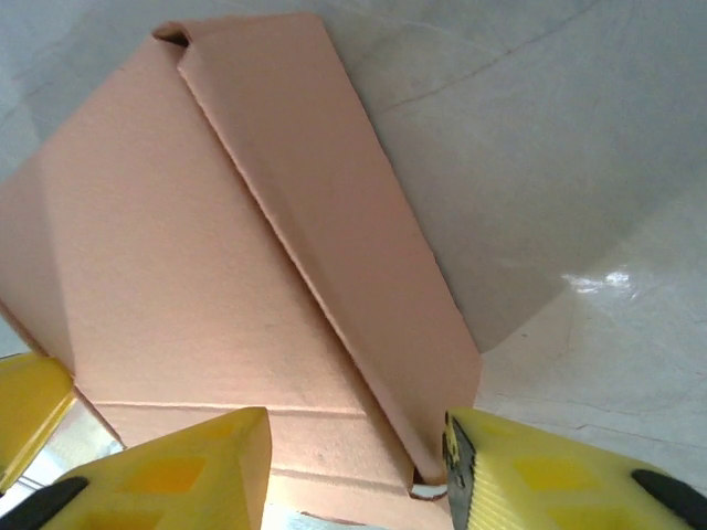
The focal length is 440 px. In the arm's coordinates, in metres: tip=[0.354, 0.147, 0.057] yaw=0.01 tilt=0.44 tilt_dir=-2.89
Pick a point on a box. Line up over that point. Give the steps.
Box: at (214, 251)
Where the gripper would land: (358, 424)
Offset right in the picture ≈ -0.031 m
Offset up in the picture ≈ 0.036 m
Picture right, in the arm's axes = (cos(yaw), sin(yaw)) = (cos(0.01), sin(0.01)) = (1.000, 0.010)
Picture up, in the arm's axes = (-sin(yaw), cos(yaw)) = (-0.010, 1.000)
Move = offset right * picture right + offset up * picture up = -0.031 * (1.000, 0.010) + 0.036 * (-0.010, 1.000) = (-0.031, 0.036) m
Target = tip + move = (0.354, 0.147) + (-0.031, 0.036) = (0.323, 0.183) m
Length of the move = sqrt((-0.031)^2 + 0.036^2) = 0.048 m
Lined up before moving (within 0.02 m)? 0.048 >= 0.02, so no
